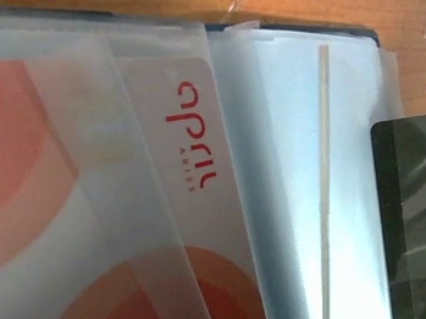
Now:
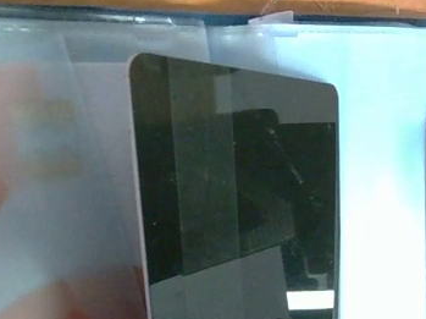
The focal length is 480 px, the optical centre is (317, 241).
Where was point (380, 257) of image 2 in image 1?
[344, 247]
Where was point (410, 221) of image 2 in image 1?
[366, 213]
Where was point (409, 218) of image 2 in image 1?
[365, 210]
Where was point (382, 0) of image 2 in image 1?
[318, 17]
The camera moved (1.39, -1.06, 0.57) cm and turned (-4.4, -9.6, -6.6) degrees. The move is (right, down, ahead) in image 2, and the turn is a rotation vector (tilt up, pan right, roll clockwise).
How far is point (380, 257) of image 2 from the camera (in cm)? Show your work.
Same point in image 1: (344, 247)
Lens distortion: small
With the camera's turn undone = (344, 247) rotated by (4.4, 9.6, 6.6) degrees = (427, 218)
Parallax in x = 427 - 380 = 47 px
Pixels from centre = 427 - 317 = 110 px
Depth = (focal length * move right - pixels from centre * move ahead) / parallax = (480 * 1.39 - 110 * 0.57) / 47 = (667.2 - 62.7) / 47 = 604.5 / 47 = 12.9 cm
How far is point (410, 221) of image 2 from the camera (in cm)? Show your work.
Same point in image 1: (366, 213)
Lens distortion: small
With the camera's turn undone = (366, 213) rotated by (4.4, 9.6, 6.6) degrees = (455, 185)
Parallax in x = 455 - 410 = 45 px
Pixels from centre = 455 - 317 = 138 px
Depth = (focal length * move right - pixels from centre * move ahead) / parallax = (480 * 1.39 - 138 * 0.57) / 45 = (667.2 - 78.66) / 45 = 588.54 / 45 = 13.1 cm
